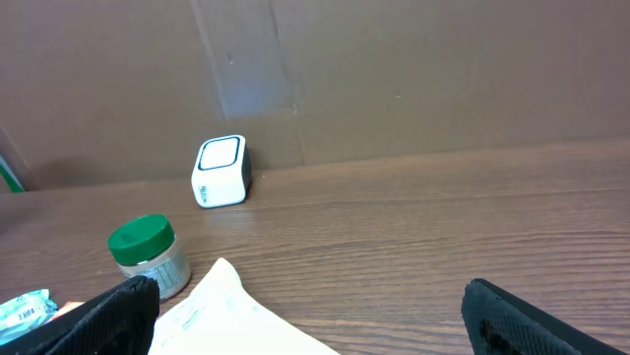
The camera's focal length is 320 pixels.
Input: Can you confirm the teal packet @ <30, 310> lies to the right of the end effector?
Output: No.
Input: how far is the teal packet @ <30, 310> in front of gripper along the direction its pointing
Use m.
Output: About 0.19 m.
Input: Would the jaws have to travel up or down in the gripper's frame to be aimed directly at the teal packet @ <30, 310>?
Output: Down.
